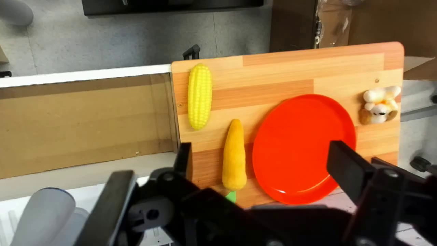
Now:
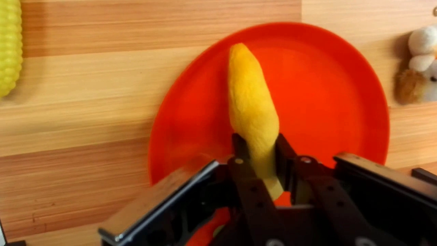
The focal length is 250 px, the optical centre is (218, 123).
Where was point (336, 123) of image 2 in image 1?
[331, 135]
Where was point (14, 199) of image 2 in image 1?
[190, 172]
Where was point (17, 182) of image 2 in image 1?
[192, 165]
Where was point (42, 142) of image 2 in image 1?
[204, 147]
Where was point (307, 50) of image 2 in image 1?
[316, 103]
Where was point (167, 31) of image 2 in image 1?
[257, 98]
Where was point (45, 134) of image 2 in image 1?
[206, 144]
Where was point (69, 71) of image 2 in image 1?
[217, 117]
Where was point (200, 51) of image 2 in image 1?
[270, 105]
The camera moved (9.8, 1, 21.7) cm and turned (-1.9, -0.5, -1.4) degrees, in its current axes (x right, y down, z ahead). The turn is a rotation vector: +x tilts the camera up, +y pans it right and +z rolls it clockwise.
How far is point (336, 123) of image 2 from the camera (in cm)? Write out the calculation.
Same point in image 1: (331, 135)
Lens distortion: small
Corrected for the turn = (331, 135) rotated by (1.9, 0.5, 1.4) degrees = (333, 130)
Disparity in y = 130 - 123 = 7 px, too small to triangulate
Estimated depth: about 20.2 cm
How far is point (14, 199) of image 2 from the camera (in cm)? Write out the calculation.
Same point in image 1: (190, 172)
Lens distortion: small
Corrected for the turn = (190, 172) rotated by (1.9, 0.5, 1.4) degrees = (191, 163)
Disparity in x = 191 - 14 = 177 px
Pixels from centre = 191 - 218 = -27 px
Depth = (focal length * move right - pixels from centre * move ahead) / disparity = (250 * 9.8 - (-27) * 21.7) / 177 = (2450 - (-585.9)) / 177 = 3035.9 / 177 = 17.2 cm
